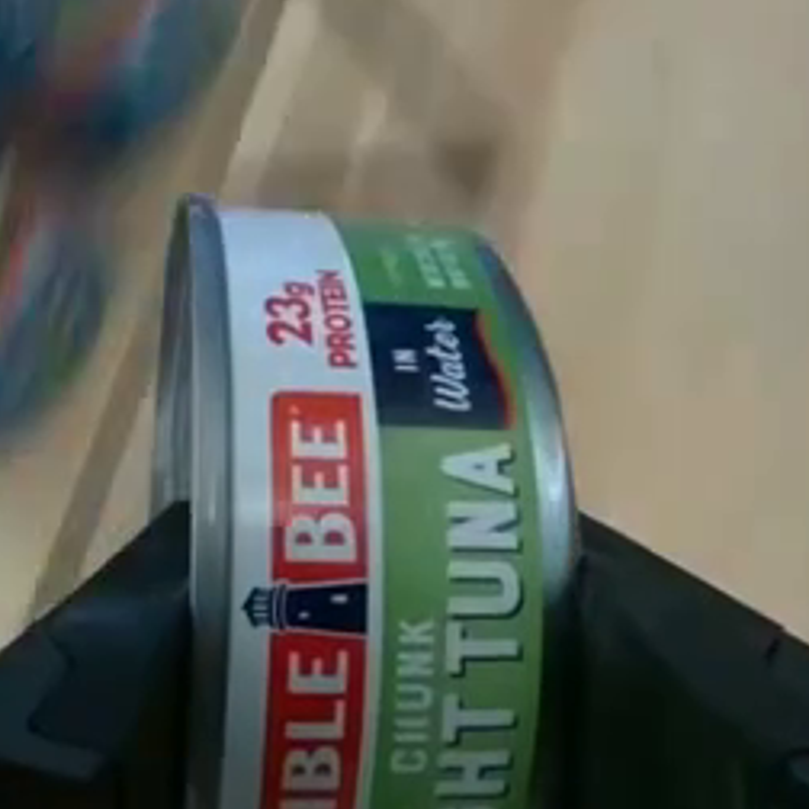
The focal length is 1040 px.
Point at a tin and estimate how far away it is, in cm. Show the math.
Location: (357, 412)
Opposite edges: (192, 566), (571, 571)
Apparent span = √((571 − 192)² + (571 − 566)²) = 379 px
Real span ≈ 3.1 cm
Depth = focal length × real span / apparent span = 1040 × 3.1 / 379 = 8.5 cm
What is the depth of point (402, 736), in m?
0.08
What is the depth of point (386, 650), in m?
0.08
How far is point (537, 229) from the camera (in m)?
0.39
